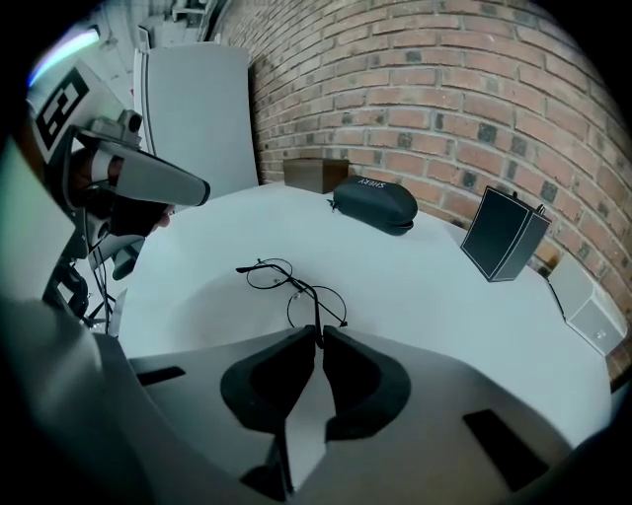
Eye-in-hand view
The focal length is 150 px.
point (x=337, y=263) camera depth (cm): 18.7
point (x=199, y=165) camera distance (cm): 53.3
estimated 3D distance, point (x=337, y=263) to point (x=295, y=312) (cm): 8.1
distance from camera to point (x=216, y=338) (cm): 10.9
